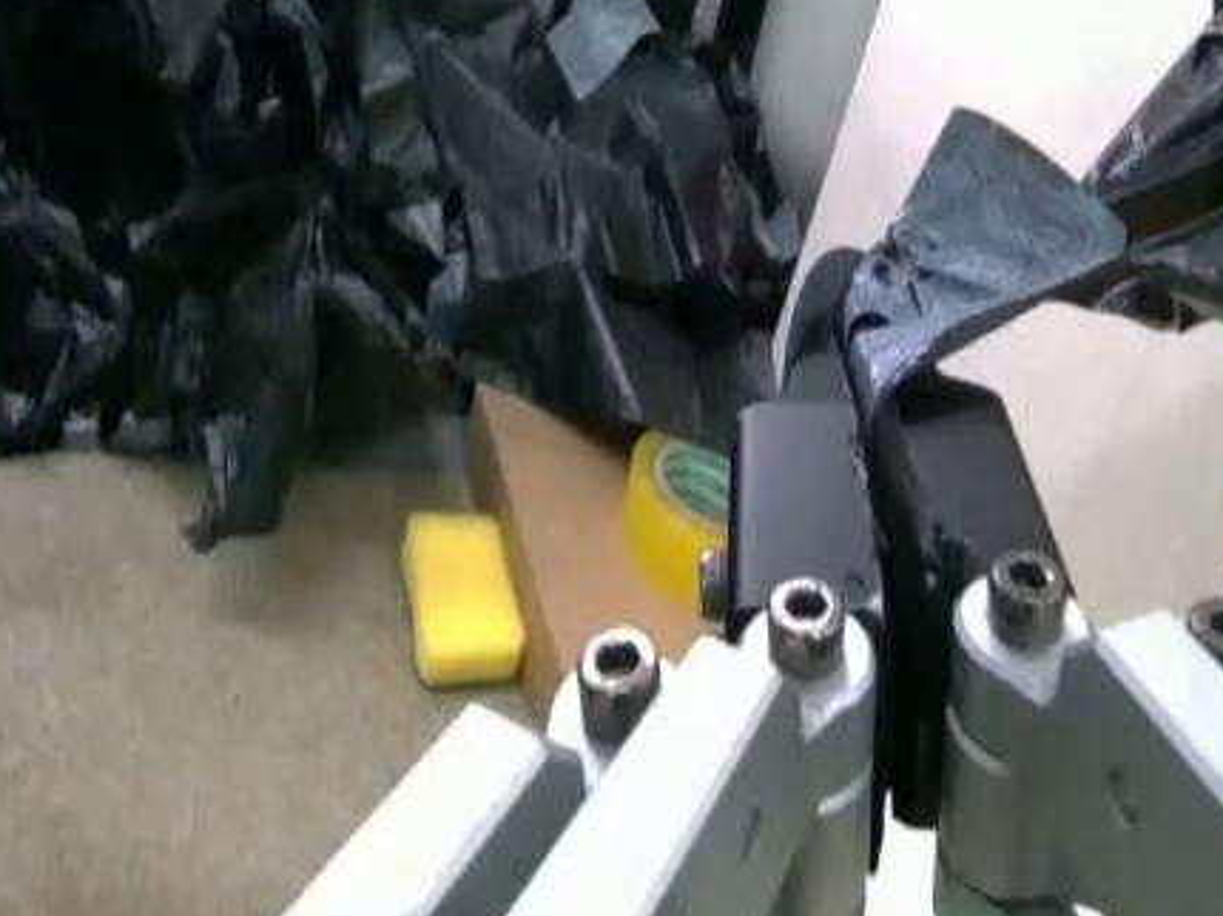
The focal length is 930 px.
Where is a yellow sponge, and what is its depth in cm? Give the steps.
Position in the image: (465, 595)
Endpoints: (409, 605), (516, 591)
Size in the image = sqrt((516 - 409)^2 + (605 - 591)^2) = 108 px
Real size ≈ 7.4 cm
Depth = focal length * real size / size in the image = 930 * 7.4 / 108 = 63.7 cm
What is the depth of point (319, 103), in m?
0.79
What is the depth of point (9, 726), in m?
0.49
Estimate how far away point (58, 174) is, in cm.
69.8
